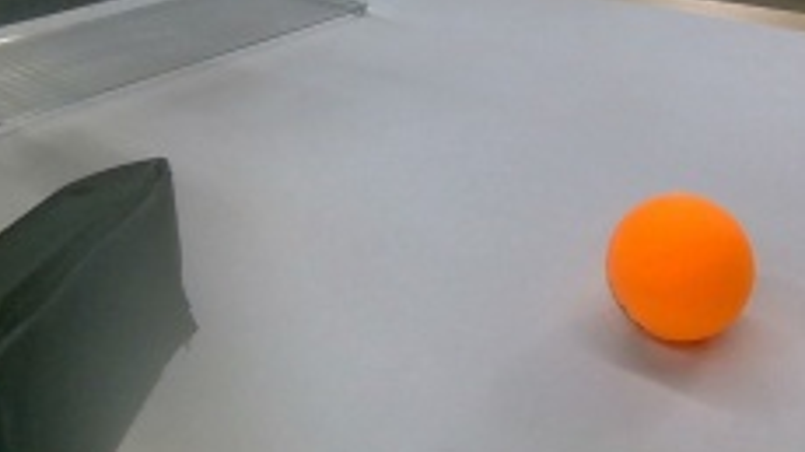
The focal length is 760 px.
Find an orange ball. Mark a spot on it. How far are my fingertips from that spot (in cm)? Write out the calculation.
Where the fingertips would meet: pixel (527, 194), depth ~ 11.2 cm
Orange ball: pixel (684, 268), depth ~ 19.5 cm
Forward = object depth - fingertip depth = 19.5 - 11.2 = 8.3 cm
Right of the fingertips ~ 4.7 cm
Down from the fingertips ~ 2.5 cm
Total distance = sqrt(forward**2 + right**2 + down**2) = sqrt(8.3**2 + 4.7**2 + 2.5**2) = 9.9 cm
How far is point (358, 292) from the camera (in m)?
0.244
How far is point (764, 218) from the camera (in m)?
0.265
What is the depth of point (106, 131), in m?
0.370
